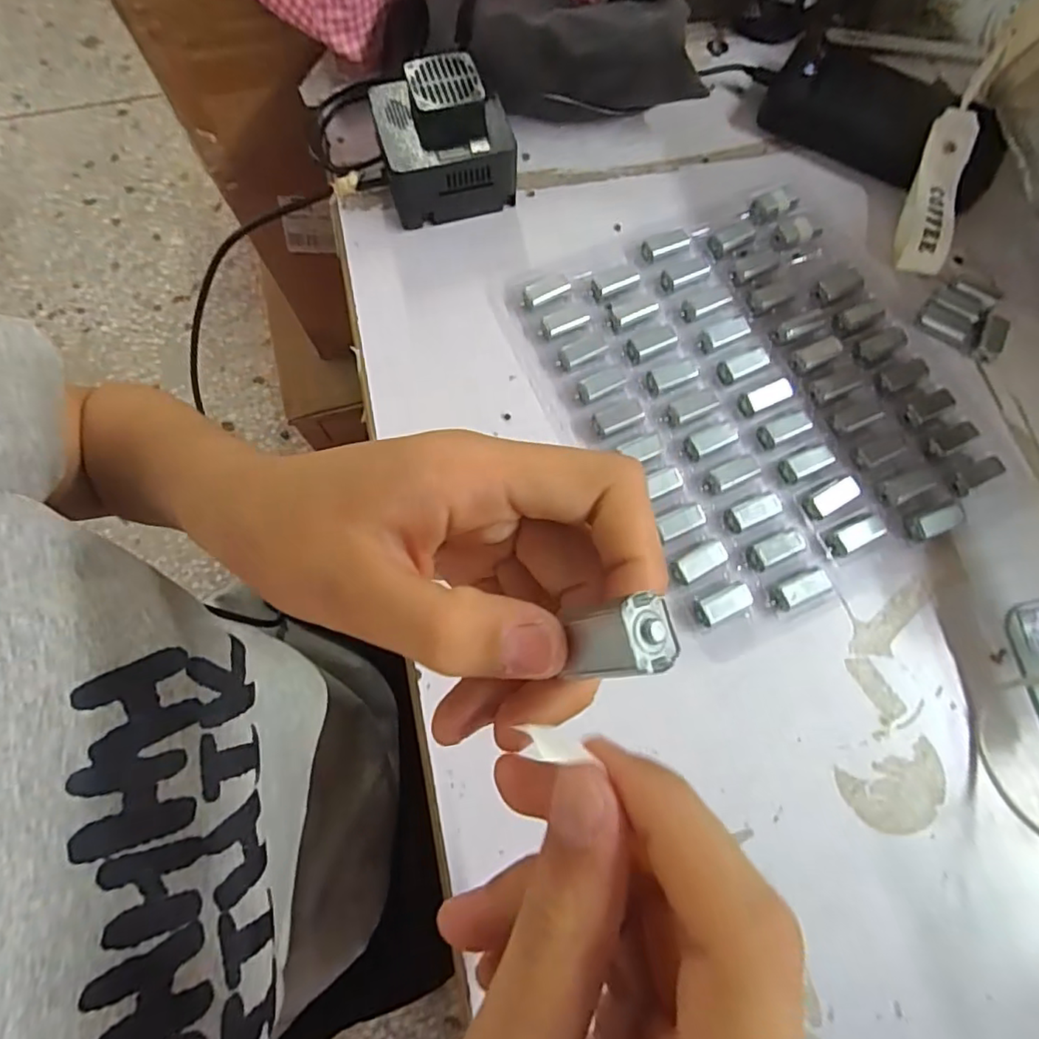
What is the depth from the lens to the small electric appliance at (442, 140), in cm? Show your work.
Edge pixels: (425, 56), (465, 219)
Real span across the line of sight ≈ 10.5 cm
Apparent span = √((465 − 425)² + (219 − 56)²) = 168 px
Focal length ≈ 590 px
Distance from the camera = focal length × real span ÷ apparent span = 590 × 10.5 ÷ 168 = 36.9 cm
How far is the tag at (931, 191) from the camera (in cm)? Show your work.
Edge pixels: (953, 107), (913, 273)
Real span across the line of sight ≈ 11.0 cm
Apparent span = √((953 − 913)² + (273 − 107)²) = 171 px
Distance from the camera = focal length × real span ÷ apparent span = 590 × 11.0 ÷ 171 = 38.0 cm
